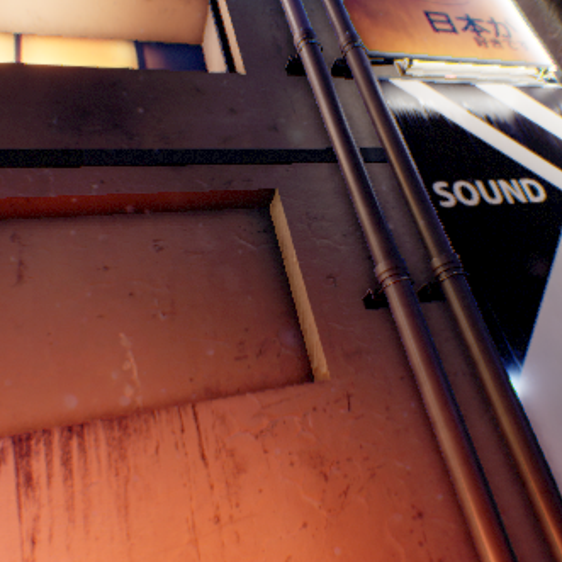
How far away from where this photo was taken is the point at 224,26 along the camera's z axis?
557cm

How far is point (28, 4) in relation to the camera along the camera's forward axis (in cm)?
560

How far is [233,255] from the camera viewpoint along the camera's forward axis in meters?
4.44

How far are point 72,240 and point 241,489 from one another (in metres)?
2.18

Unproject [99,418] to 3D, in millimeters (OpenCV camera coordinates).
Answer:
(-1161, 859, 3639)

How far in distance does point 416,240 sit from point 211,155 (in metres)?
1.91

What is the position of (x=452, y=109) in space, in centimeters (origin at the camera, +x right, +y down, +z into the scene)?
(175, -176, 534)

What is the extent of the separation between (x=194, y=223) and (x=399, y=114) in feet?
7.42

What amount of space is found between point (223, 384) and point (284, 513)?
0.95 metres

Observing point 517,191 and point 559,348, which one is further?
point 517,191

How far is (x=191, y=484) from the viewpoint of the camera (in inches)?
132

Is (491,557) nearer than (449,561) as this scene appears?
Yes

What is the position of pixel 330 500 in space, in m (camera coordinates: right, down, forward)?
(0.31, 1.33, 3.51)

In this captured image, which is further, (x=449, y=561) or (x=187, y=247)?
(x=187, y=247)

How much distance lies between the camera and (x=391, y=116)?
15.7 feet

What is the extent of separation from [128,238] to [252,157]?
1243 millimetres

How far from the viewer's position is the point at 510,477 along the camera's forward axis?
3.90 meters

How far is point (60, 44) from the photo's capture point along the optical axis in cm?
596

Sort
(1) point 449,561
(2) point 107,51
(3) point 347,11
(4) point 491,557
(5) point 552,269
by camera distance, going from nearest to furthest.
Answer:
(4) point 491,557 < (1) point 449,561 < (5) point 552,269 < (3) point 347,11 < (2) point 107,51

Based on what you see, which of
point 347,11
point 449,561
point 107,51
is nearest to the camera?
point 449,561

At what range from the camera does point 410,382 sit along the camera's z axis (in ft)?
13.2

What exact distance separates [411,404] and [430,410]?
30cm

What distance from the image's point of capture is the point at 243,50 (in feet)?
17.1
